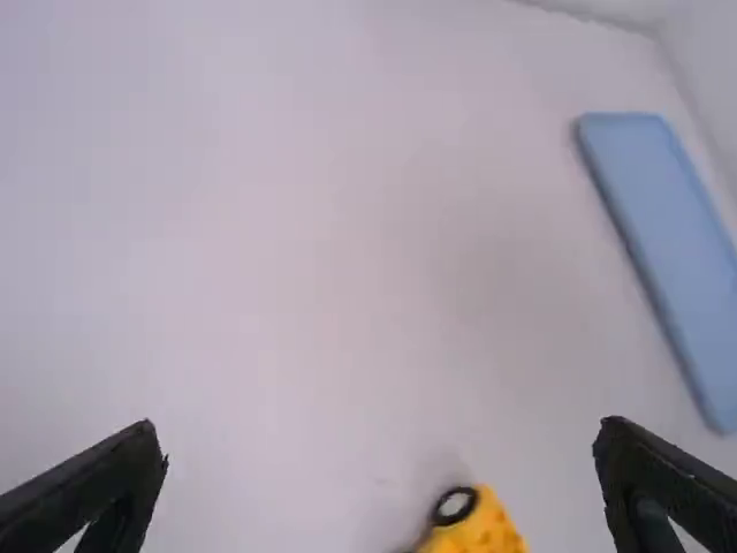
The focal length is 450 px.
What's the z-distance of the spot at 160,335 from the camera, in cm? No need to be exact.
21 cm

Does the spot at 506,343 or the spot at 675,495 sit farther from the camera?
the spot at 506,343

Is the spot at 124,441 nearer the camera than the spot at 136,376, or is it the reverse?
the spot at 124,441

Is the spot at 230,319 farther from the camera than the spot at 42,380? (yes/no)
yes

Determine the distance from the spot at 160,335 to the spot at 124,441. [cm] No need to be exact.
14 cm

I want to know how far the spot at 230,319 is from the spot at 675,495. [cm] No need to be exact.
20 cm

